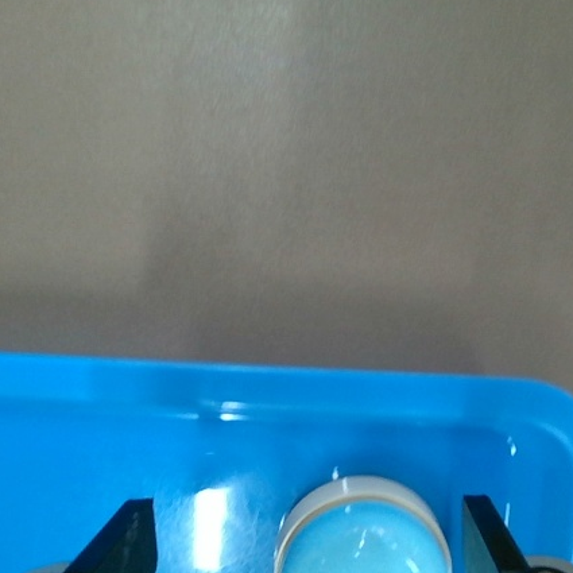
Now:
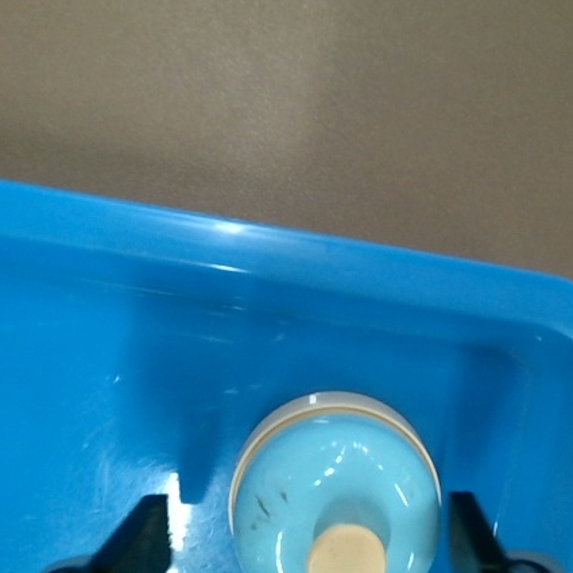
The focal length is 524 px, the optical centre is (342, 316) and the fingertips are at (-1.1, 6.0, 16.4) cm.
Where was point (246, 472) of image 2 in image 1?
[287, 557]
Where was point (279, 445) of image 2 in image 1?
[312, 534]
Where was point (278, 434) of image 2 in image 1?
[310, 523]
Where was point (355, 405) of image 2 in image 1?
[370, 488]
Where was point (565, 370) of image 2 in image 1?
[543, 446]
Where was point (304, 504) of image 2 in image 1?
out of view
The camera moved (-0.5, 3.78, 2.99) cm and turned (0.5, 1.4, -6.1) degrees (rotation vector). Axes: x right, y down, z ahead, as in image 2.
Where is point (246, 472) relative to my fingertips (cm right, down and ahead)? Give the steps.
Same point in image 1: (287, 557)
Lens distortion: small
With the camera's turn undone = (287, 557) rotated by (-0.5, -1.4, 6.1) degrees = (248, 555)
Shift in y = 555 − 472 = 83 px
Pixels from centre = 555 − 316 = 239 px
Depth = (focal length × move down − pixels from centre × move ahead) ÷ shift = (524 × 3.78 − 239 × 2.99) ÷ 83 = (1980.72 − 714.61) ÷ 83 = 1266.11 ÷ 83 = 15.3 cm
Right of the camera = (x − centre x) × depth ÷ focal length = (246 − 342) × 15.3 ÷ 524 = -2.8 cm
Down from the camera = (y − centre y) × depth ÷ focal length = (472 − 316) × 15.3 ÷ 524 = 4.6 cm
From the fingertips = (right, down, depth) − fingertips = (-2.8, 4.6, 15.3) − (-1.1, 6.0, 16.4) = (-1.7, -1.4, -1.1) cm
Would closing now pinch that exact spot? maybe
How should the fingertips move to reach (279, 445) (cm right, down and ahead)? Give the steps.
Same point in image 1: (312, 534)
Lens distortion: small
With the camera's turn undone = (312, 534) rotated by (-0.5, -1.4, 6.1) degrees = (276, 535)
Shift in y = 535 − 445 = 90 px
Pixels from centre = 535 − 316 = 219 px
Depth = (focal length × move down − pixels from centre × move ahead) ÷ shift = (524 × 3.78 − 219 × 2.99) ÷ 90 = (1980.72 − 654.81) ÷ 90 = 1325.91 ÷ 90 = 14.7 cm
Right of the camera = (x − centre x) × depth ÷ focal length = (279 − 342) × 14.7 ÷ 524 = -1.8 cm
Down from the camera = (y − centre y) × depth ÷ focal length = (445 − 316) × 14.7 ÷ 524 = 3.6 cm
From the fingertips = (right, down, depth) − fingertips = (-1.8, 3.6, 14.7) − (-1.1, 6.0, 16.4) = (-0.7, -2.4, -1.7) cm
Would closing now pinch that exact spot? no
